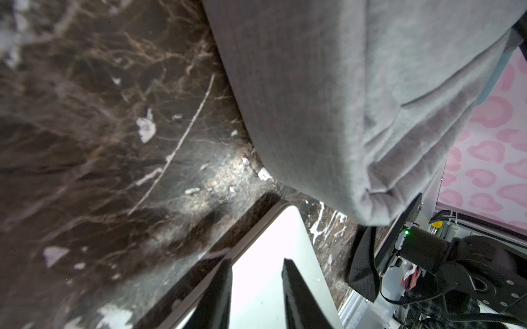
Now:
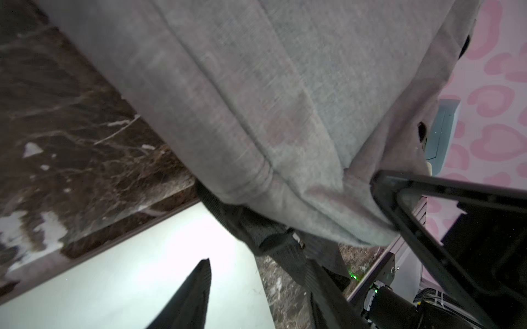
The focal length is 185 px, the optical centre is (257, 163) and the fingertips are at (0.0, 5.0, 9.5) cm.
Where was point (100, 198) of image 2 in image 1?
[155, 267]
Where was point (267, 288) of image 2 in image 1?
[321, 267]
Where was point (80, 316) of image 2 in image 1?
out of view
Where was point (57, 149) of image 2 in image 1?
[86, 239]
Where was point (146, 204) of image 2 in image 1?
[204, 250]
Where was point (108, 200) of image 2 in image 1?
[165, 264]
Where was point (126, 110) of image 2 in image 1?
[153, 156]
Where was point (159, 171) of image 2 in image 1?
[210, 212]
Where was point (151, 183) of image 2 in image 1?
[205, 227]
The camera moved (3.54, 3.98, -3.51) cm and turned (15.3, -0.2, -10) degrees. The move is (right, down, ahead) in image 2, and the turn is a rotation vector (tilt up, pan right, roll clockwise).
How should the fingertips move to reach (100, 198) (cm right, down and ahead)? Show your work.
Same point in image 1: (155, 267)
Lens distortion: small
Corrected for the turn = (155, 267) rotated by (-15.3, 0.2, 10) degrees = (110, 319)
Shift in y = 319 - 198 = 121 px
Pixels from centre = 319 - 163 = 156 px
Depth = (focal length × move down - pixels from centre × move ahead) / shift = (185 × 3.98 - 156 × (-3.51)) / 121 = (736.3 - (-547.56)) / 121 = 1283.86 / 121 = 10.6 cm
Right of the camera = (x - centre x) × depth / focal length = (100 - 257) × 10.6 / 185 = -9.0 cm
Down from the camera = (y - centre y) × depth / focal length = (198 - 163) × 10.6 / 185 = 2.0 cm
Offset = (right, down, depth) - fingertips = (-9.0, 2.0, 10.6) - (0.0, 5.0, 9.5) = (-9.0, -3.0, 1.1) cm
Between the fingers? no
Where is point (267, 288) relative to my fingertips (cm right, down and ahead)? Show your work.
Same point in image 1: (321, 267)
Lens distortion: small
Corrected for the turn = (321, 267) rotated by (-15.3, 0.2, 10) degrees = (308, 359)
Shift in y = 359 - 288 = 71 px
Pixels from centre = 359 - 163 = 196 px
Depth = (focal length × move down - pixels from centre × move ahead) / shift = (185 × 3.98 - 196 × (-3.51)) / 71 = (736.3 - (-687.96)) / 71 = 1424.26 / 71 = 20.1 cm
Right of the camera ≈ 1.1 cm
Down from the camera ≈ 12.8 cm
Offset = (right, down, depth) - fingertips = (1.1, 12.8, 20.1) - (0.0, 5.0, 9.5) = (1.1, 7.8, 10.6) cm
Between the fingers? no
